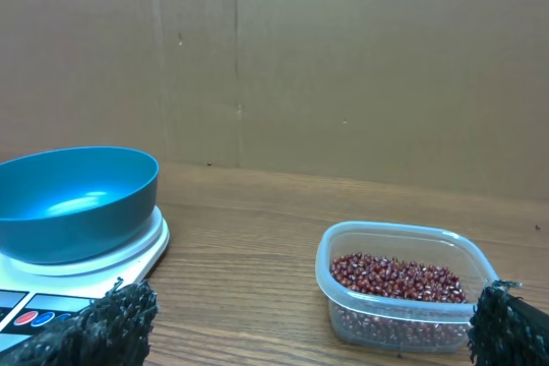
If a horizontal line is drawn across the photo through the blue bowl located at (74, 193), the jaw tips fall below it.
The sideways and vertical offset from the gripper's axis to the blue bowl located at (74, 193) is 29.7 cm to the left and 10.8 cm down.
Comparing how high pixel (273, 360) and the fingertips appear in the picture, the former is lower.
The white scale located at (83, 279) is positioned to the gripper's left.
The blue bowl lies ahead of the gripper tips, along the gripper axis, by 28.1 cm.
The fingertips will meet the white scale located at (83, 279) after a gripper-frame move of 22.5 cm to the left, 14.4 cm down and 17.2 cm forward.
